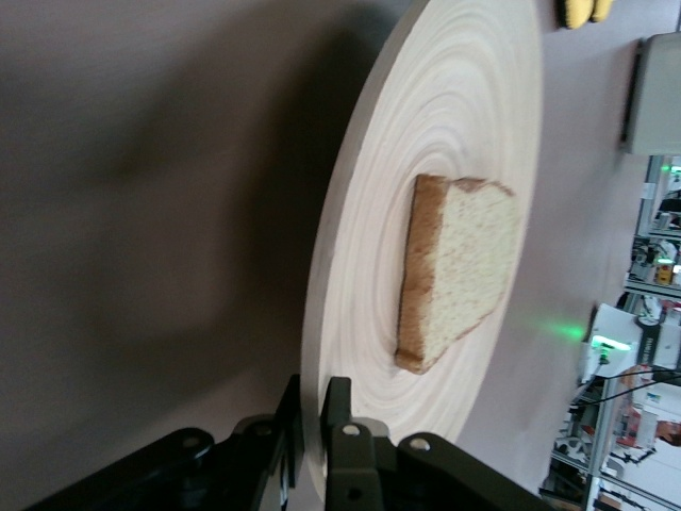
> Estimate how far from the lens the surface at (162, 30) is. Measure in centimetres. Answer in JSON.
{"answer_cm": 13.3}
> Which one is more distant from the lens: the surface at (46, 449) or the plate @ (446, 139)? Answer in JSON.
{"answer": "plate @ (446, 139)"}
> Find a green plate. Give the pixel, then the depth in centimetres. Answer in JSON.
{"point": null, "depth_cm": null}
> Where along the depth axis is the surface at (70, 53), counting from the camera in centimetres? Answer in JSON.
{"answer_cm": 11.7}
